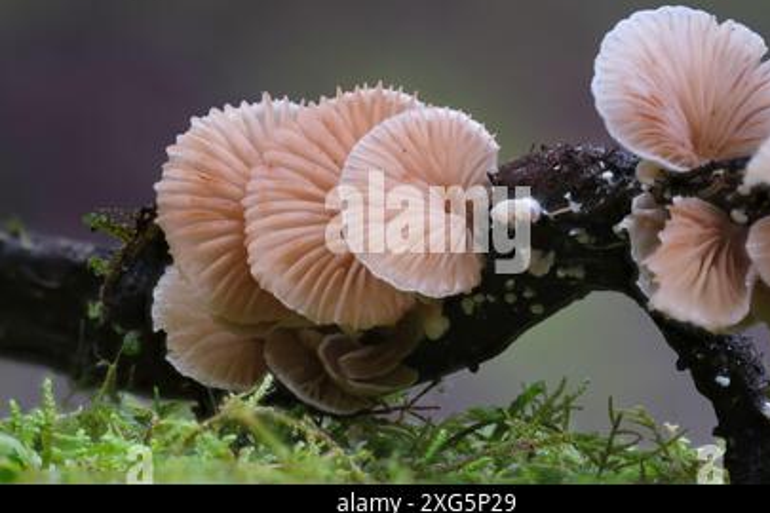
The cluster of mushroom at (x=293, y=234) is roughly 2.5 centimeters across.
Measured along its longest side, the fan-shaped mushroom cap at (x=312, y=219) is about 1.7 centimeters.
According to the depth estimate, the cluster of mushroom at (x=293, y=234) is 13.3 centimeters from the camera.
